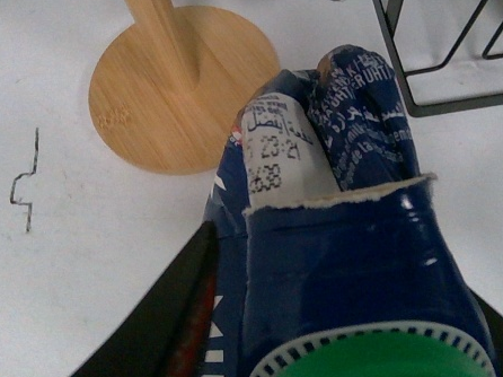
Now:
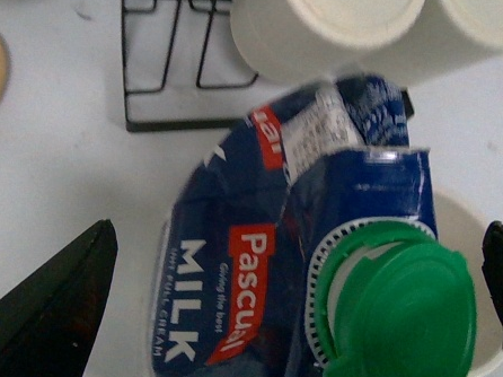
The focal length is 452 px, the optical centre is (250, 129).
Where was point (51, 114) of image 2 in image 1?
hidden
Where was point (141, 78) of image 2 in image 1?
[411, 56]
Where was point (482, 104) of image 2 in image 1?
out of view
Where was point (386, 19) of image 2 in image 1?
out of view
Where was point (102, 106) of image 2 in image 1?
hidden
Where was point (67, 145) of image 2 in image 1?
hidden
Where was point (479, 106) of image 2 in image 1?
out of view
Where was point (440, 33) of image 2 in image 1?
out of view
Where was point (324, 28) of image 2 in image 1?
out of view
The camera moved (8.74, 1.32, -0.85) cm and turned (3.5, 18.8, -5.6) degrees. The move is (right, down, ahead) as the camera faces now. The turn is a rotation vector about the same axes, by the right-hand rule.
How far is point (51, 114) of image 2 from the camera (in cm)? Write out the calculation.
Match in image 1: hidden, so can't triangulate
Depth by eye ≈ 30.0 cm
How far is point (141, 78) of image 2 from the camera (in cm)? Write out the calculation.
Match in image 1: (411, 56)
Lens distortion: small
With the camera's turn undone = (411, 56) rotated by (-3.5, -18.8, 5.6) degrees = (261, 96)
Disparity in x = 261 - 141 = 120 px
Pixels from centre = 261 - 250 = 11 px
Depth = (focal length × move right - pixels from centre × move ahead) / disparity = (452 × 8.74 - 11 × (-0.85)) / 120 = (3950.48 - (-9.35)) / 120 = 3959.83 / 120 = 33.0 cm
